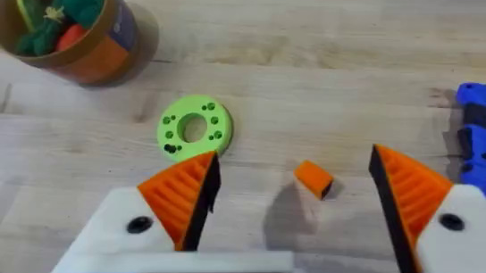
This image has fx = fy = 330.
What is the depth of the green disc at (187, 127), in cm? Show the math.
Real span: about 9.2 cm
Endpoints: (158, 132), (231, 121)
Span in pixels = sqrt((231 - 158)^2 + (132 - 121)^2) = 74 px
Depth = focal length * real span / span in pixels = 330 * 9.2 / 74 = 41.0 cm
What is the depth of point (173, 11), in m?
0.476
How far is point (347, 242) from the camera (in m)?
0.366
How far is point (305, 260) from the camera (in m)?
0.364
